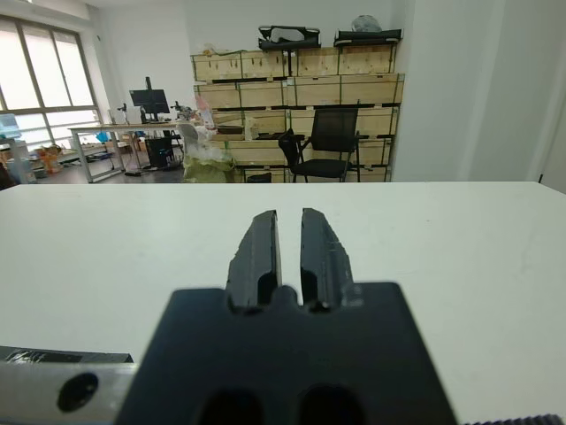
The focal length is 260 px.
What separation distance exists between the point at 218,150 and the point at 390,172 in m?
1.799

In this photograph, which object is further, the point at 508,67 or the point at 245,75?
the point at 245,75

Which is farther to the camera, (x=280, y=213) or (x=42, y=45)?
(x=42, y=45)

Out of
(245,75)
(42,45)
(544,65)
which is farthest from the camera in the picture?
(42,45)

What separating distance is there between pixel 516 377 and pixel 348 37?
3.153 meters

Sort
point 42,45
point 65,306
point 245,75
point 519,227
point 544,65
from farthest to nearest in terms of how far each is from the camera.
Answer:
point 42,45, point 245,75, point 544,65, point 519,227, point 65,306

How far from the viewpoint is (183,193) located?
642 mm

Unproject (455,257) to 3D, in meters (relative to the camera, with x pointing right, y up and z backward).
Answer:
(0.210, -0.039, -0.339)

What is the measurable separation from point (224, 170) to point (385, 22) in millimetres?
2178

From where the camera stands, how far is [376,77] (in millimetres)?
2523

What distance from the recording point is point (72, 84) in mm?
3880

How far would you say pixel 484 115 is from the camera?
2238 millimetres

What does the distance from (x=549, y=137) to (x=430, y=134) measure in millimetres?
945

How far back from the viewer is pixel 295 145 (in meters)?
2.471

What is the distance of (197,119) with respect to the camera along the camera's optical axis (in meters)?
3.139

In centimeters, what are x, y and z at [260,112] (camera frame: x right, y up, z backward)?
(-36.2, 130.1, -298.3)

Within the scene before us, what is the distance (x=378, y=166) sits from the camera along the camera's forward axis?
2.773 meters

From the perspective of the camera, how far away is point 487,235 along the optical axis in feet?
1.283

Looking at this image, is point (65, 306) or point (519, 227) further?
point (519, 227)

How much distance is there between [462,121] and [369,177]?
0.946 m

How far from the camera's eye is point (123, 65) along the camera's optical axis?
146.51 inches

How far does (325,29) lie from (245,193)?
2.873m

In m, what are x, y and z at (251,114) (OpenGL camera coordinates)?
(-0.468, 1.296, -3.018)
